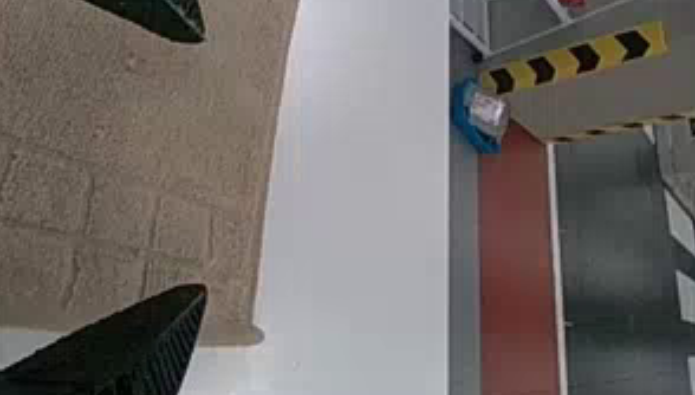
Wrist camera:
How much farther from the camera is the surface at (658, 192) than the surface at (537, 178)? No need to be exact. The surface at (658, 192) sits deeper in the scene than the surface at (537, 178), by 279 cm.
